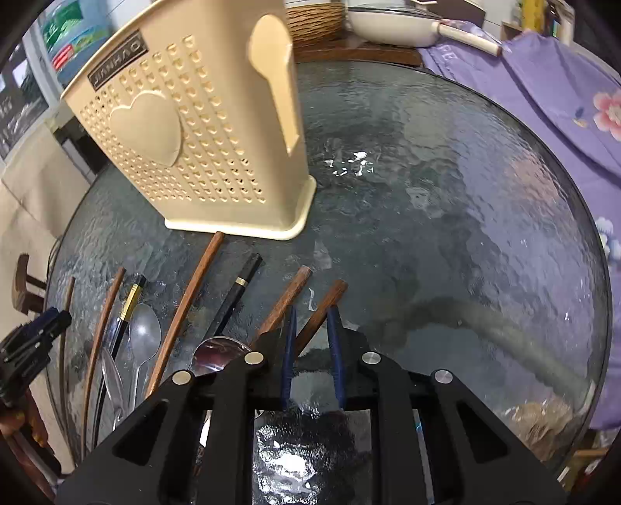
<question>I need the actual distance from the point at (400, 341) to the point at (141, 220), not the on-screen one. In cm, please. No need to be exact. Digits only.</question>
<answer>26</answer>
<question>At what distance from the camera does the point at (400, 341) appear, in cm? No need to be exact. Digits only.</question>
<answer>12</answer>
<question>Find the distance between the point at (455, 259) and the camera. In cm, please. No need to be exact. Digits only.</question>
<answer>14</answer>
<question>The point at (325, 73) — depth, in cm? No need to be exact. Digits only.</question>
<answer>35</answer>
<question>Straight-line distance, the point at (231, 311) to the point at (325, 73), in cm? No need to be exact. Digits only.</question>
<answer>43</answer>
